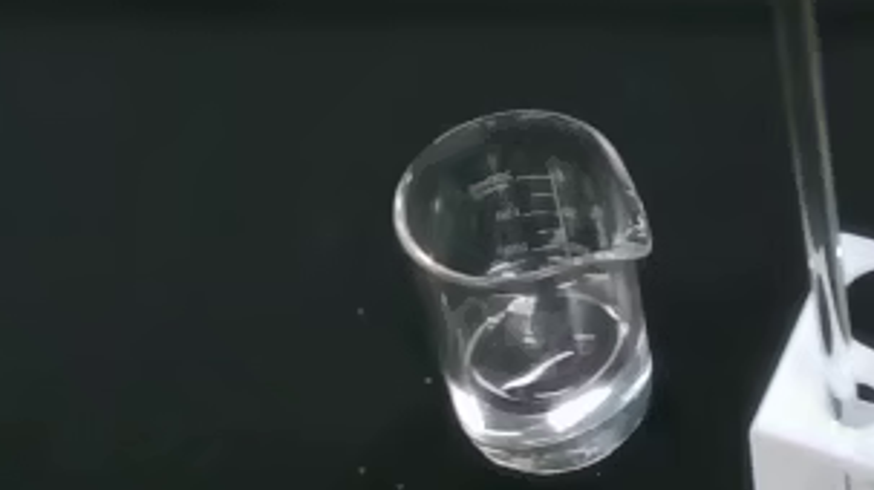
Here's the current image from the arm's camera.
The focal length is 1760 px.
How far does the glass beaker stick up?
99 millimeters

